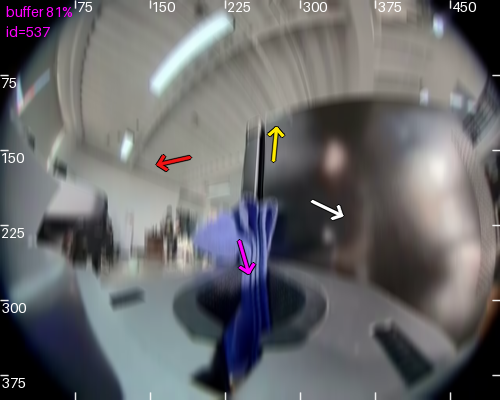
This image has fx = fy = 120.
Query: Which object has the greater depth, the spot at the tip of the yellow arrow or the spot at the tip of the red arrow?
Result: The spot at the tip of the red arrow.
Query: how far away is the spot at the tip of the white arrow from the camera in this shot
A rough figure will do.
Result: 8 centimetres.
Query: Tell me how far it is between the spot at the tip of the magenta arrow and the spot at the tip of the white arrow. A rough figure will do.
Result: 8 centimetres.
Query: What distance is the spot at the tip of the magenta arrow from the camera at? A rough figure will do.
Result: 8 centimetres.
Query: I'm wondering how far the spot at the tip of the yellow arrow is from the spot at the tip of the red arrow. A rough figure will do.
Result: 424 centimetres.
